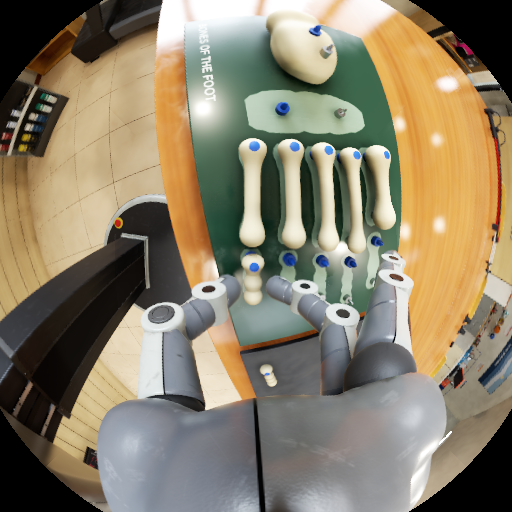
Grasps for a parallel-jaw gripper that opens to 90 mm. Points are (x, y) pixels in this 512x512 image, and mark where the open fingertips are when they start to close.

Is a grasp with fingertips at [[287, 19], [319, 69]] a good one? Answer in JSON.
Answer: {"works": false, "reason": "slips"}

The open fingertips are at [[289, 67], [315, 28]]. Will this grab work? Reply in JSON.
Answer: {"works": false, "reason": "slips"}

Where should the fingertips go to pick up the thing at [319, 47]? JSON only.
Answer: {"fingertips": [[260, 39], [338, 48]]}

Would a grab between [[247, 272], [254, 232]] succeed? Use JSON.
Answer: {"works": false, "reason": "finger_hits_object"}

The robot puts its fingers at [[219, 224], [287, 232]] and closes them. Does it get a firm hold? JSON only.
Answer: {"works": false, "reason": "misses"}

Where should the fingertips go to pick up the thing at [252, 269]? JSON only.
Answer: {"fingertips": [[231, 275], [270, 273]]}

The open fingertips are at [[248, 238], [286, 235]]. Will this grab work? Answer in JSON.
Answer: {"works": false, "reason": "finger_hits_object"}

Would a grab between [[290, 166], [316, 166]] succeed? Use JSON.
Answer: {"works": false, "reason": "finger_hits_object"}

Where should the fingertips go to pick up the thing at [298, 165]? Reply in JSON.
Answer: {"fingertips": [[269, 193], [306, 192]]}

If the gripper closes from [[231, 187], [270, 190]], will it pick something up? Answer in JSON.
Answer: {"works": true}

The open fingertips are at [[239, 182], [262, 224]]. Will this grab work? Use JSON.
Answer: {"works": false, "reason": "too_narrow"}

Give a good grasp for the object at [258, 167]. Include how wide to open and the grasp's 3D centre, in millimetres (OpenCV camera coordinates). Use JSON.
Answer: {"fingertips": [[230, 193], [271, 193]], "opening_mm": 34, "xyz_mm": [-4, -53, 145]}

